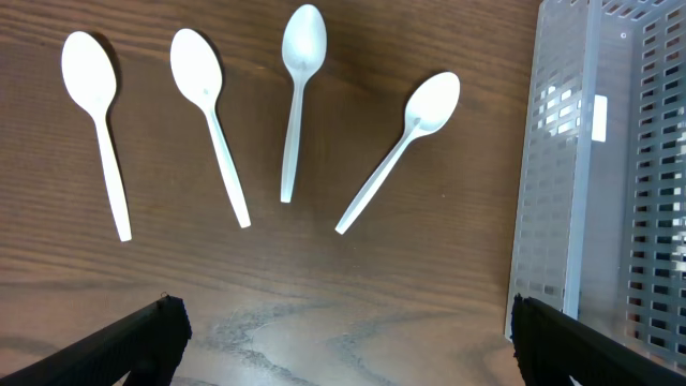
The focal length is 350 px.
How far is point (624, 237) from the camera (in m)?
0.312
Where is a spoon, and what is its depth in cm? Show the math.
Location: (432, 102)
Edge pixels: (337, 231), (454, 74)
Size in pixels = √((454 − 337)² + (231 − 74)²) = 196 px
Actual size ≈ 17.1 cm
Distance = focal length × actual size / size in pixels = 350 × 17.1 / 196 = 30.5 cm
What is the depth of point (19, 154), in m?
0.274
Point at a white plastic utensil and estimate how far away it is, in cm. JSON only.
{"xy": [89, 76], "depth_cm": 27.9}
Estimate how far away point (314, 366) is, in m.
0.280
